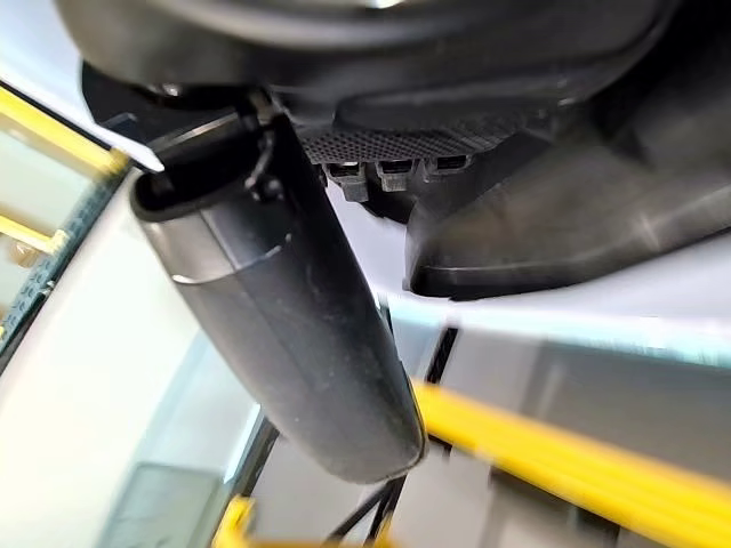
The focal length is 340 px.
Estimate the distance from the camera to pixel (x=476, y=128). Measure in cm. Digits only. 6.2
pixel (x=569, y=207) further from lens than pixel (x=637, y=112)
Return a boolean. True
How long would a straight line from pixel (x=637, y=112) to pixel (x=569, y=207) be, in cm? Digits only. 3.5
